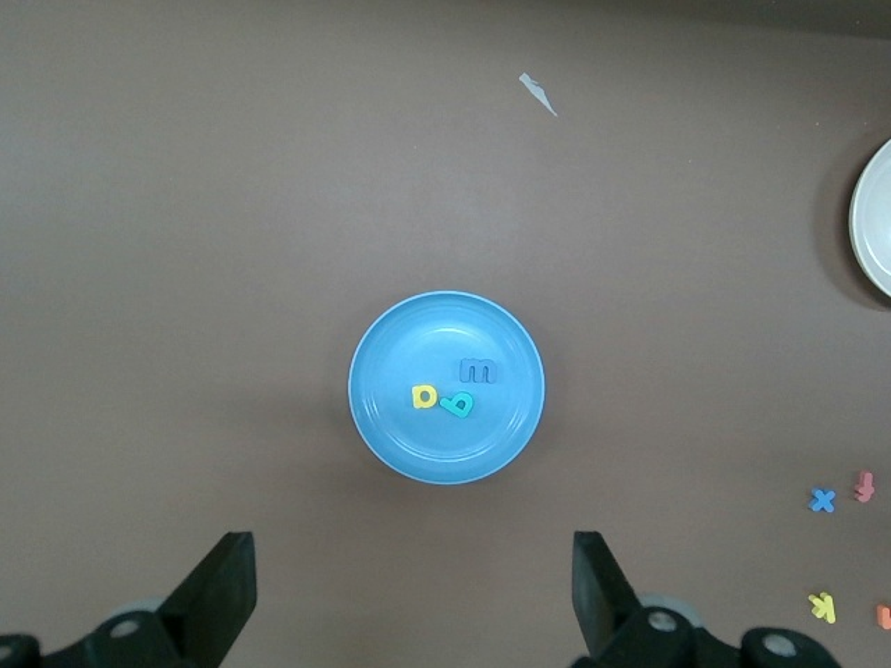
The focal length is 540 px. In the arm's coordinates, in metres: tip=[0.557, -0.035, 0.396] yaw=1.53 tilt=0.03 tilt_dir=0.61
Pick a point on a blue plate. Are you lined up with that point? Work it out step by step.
Blue plate: at (447, 375)
Spot straight below the gripper: (433, 357)
Offset right in the image ≈ 0.015 m
Offset up in the image ≈ -0.018 m
Image right, in the arm's axes = (cos(yaw), sin(yaw)) = (cos(1.53), sin(1.53)) = (0.041, 0.999)
Image up, in the arm's axes = (-sin(yaw), cos(yaw)) = (-0.999, 0.041)
Move = offset right × image right + offset up × image up = 0.015 × (0.041, 0.999) + (-0.018) × (-0.999, 0.041) = (0.019, 0.014) m
Goal = tip + move = (0.557, -0.035) + (0.019, 0.014) = (0.576, -0.021) m
Length of the move = √(0.019² + 0.014²) = 0.024 m
Lined up (within 0.02 m)? 0.024 ≥ 0.02, so no
